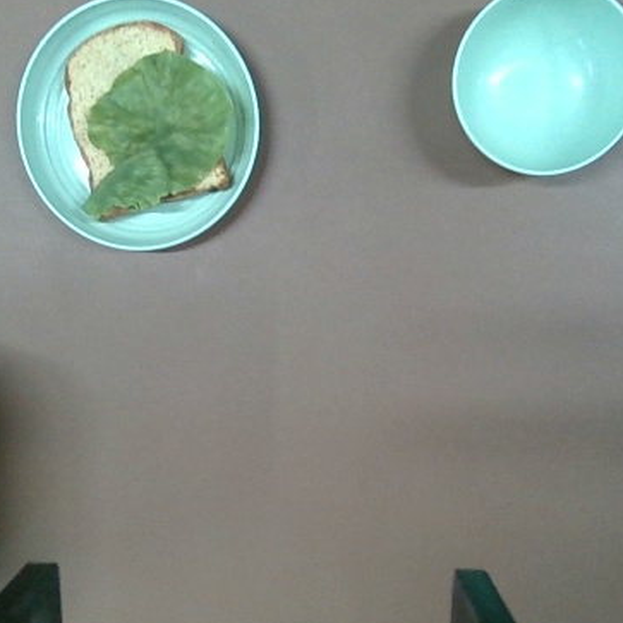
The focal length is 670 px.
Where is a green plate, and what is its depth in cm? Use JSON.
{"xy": [55, 165], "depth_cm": 55.6}
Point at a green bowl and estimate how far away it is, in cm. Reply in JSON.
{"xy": [551, 55], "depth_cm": 51.1}
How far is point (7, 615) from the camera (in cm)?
12.6
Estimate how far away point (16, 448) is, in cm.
61.7
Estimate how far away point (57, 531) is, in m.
0.628
